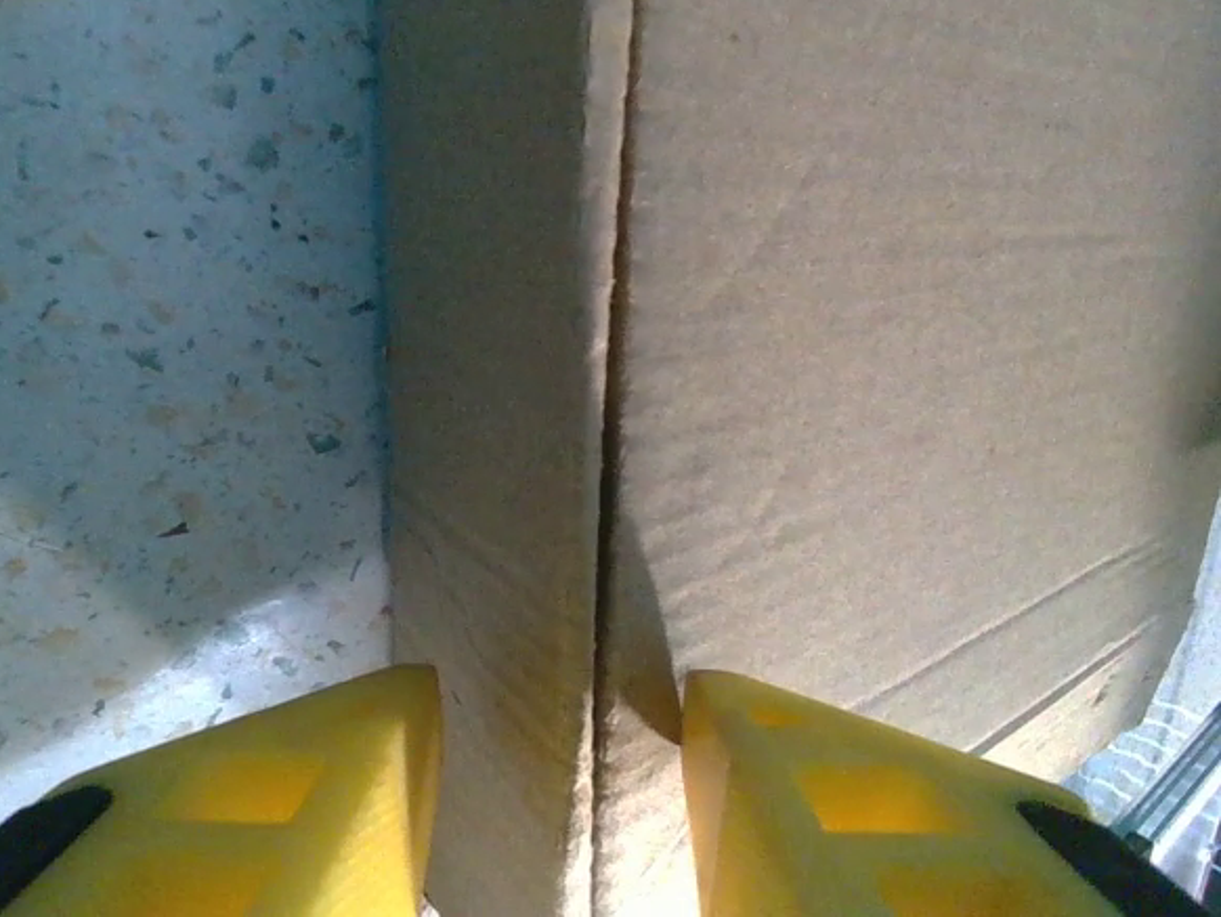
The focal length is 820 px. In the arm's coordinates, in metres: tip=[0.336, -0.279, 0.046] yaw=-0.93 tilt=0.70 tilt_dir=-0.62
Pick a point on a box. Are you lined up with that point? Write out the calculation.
Box: pixel (798, 219)
Going straight down, the gripper lands at: (560, 712)
Error right in the picture ≈ 0.025 m
Error up in the picture ≈ 0.054 m
Picture right, in the arm's axes = (cos(yaw), sin(yaw)) = (cos(-0.93), sin(-0.93)) = (0.598, -0.802)
Picture up, in the arm's axes = (-sin(yaw), cos(yaw)) = (0.802, 0.598)
Move = error right × picture right + error up × picture up = 0.025 × (0.598, -0.802) + 0.054 × (0.802, 0.598) = (0.058, 0.012) m
New position = tip + move = (0.336, -0.279) + (0.058, 0.012) = (0.394, -0.267) m
Length of the move = √(0.058² + 0.012²) = 0.059 m
Lined up (within 0.02 m)? 0.059 ≥ 0.02, so no
